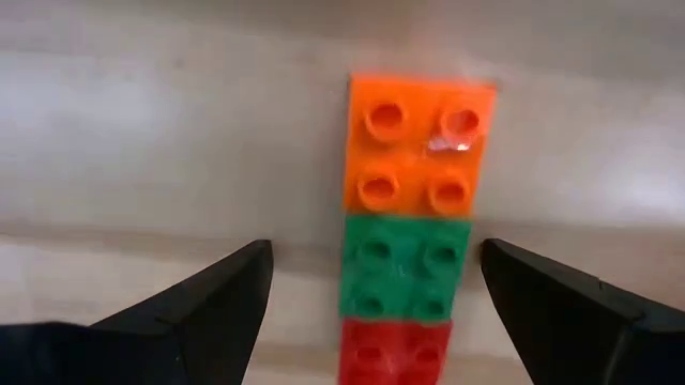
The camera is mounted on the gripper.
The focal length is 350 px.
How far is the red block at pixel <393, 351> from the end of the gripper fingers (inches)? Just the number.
1.1
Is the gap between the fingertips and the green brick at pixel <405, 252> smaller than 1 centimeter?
no
